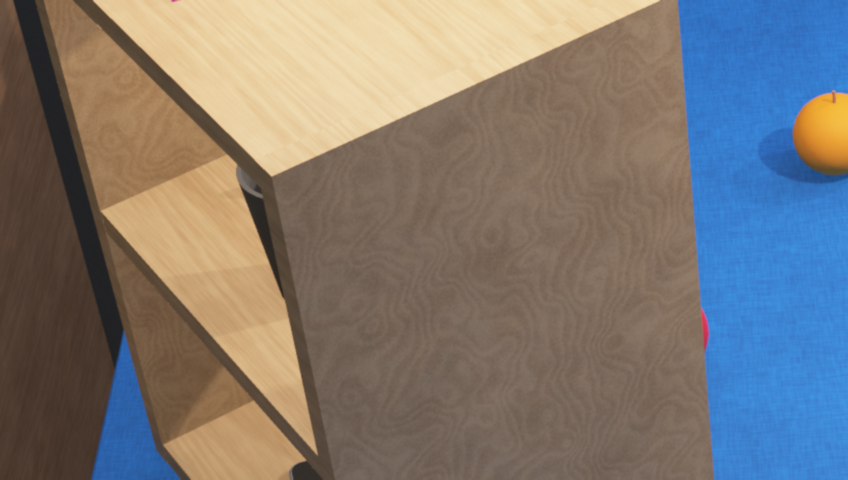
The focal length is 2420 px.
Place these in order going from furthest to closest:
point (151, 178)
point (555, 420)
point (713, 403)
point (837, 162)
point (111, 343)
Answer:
point (111, 343) → point (837, 162) → point (713, 403) → point (151, 178) → point (555, 420)

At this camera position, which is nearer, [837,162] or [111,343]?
[837,162]

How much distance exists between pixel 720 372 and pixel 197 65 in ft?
1.768

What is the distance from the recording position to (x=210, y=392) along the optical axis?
5.423 ft

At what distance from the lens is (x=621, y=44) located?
1.266 meters

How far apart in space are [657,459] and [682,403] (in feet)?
0.129

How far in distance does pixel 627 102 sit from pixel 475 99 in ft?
0.329

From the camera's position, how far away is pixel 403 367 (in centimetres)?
129.8

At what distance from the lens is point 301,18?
129.7 centimetres

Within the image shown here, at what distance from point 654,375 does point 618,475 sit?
0.227ft

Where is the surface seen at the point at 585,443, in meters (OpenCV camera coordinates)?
(0.094, 0.118, 1.406)

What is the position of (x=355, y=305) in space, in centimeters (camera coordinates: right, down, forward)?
(-3.6, 3.4, 125.8)

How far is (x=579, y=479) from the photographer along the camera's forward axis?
4.656 ft

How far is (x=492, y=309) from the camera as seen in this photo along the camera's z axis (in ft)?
4.306

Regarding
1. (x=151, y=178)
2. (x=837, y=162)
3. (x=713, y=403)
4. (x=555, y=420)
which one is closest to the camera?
(x=555, y=420)

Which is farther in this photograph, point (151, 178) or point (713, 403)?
point (713, 403)

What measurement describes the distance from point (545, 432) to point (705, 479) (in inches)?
5.76

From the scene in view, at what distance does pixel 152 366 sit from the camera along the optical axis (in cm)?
161.4

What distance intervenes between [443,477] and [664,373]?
15.1 cm

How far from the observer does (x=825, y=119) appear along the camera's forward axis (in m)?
1.787

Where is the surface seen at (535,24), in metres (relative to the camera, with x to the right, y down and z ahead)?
(0.058, -0.112, 1.264)

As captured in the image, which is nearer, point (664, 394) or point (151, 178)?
point (664, 394)

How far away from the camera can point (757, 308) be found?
1713mm
